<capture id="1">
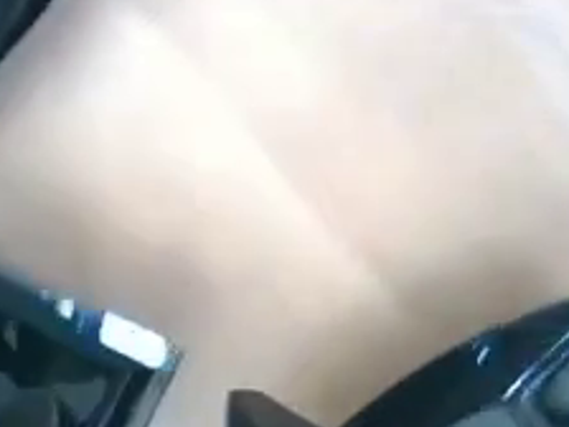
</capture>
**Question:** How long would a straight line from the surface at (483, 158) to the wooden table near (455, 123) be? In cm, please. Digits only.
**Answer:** 0.9

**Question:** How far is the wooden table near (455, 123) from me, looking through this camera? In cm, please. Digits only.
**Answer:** 18.1

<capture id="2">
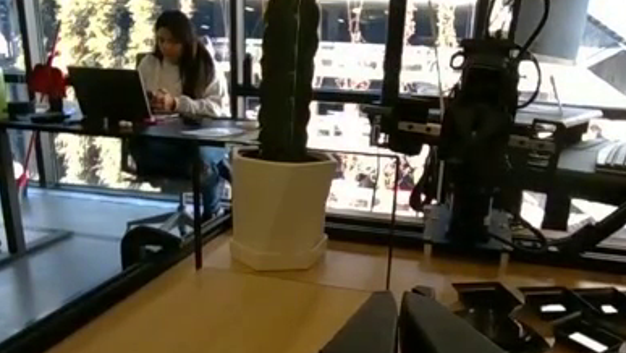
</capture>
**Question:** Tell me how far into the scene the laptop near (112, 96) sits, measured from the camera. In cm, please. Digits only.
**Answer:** 232.7

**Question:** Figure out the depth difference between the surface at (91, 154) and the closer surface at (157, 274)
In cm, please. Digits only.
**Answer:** 312.2

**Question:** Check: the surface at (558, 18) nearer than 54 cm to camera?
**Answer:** No.

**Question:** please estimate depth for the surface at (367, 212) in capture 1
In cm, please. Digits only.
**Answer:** 17.9

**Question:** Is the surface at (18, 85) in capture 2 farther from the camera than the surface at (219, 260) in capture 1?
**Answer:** Yes.

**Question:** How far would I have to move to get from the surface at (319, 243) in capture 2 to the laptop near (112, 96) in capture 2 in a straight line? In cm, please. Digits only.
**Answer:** 189.8

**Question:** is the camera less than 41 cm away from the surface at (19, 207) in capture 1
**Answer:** Yes.

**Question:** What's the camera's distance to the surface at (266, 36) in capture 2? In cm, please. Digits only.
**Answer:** 62.5

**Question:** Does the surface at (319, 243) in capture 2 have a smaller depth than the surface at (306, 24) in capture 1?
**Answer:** No.

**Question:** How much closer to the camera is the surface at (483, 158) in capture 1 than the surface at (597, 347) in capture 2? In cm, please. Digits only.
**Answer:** 28.1

